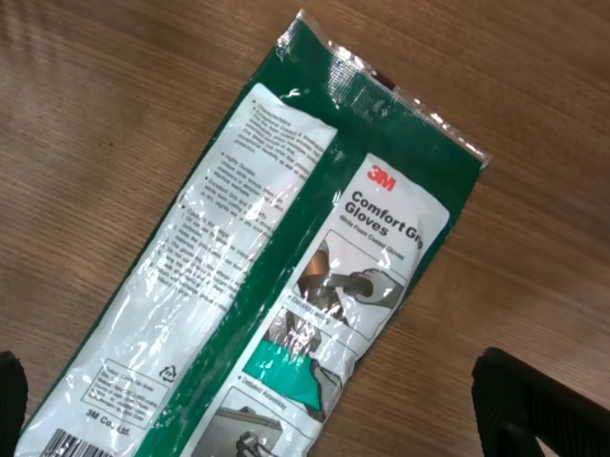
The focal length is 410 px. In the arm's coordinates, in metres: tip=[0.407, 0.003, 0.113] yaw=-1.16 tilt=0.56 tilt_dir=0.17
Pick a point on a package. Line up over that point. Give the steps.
Package: pixel (310, 217)
Where the gripper would land: (223, 315)
Gap right in the picture ~ 0.045 m
Gap up in the picture ~ 0.051 m
Picture right, in the arm's axes = (cos(yaw), sin(yaw)) = (cos(-1.16), sin(-1.16)) = (0.399, -0.917)
Picture up, in the arm's axes = (-sin(yaw), cos(yaw)) = (0.917, 0.399)
Move = gap right * picture right + gap up * picture up = 0.045 * (0.399, -0.917) + 0.051 * (0.917, 0.399) = (0.065, -0.021) m
New position = tip + move = (0.407, 0.003) + (0.065, -0.021) = (0.472, -0.018) m
Distance to move = sqrt(0.065**2 + (-0.021)**2) = 0.068 m
Lined up before the move (within 0.02 m)? 0.068 >= 0.02, so no
